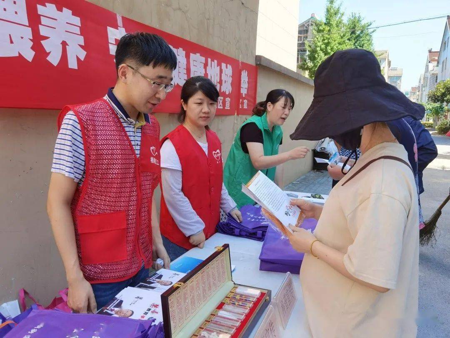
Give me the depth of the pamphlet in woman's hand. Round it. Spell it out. one hundred forty-three centimetres
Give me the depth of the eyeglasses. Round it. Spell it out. one hundred thirty-five centimetres
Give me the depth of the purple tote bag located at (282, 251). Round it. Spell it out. one hundred fifty-four centimetres
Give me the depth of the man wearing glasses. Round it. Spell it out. one hundred twenty-nine centimetres
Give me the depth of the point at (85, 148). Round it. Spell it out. one hundred twenty-three centimetres
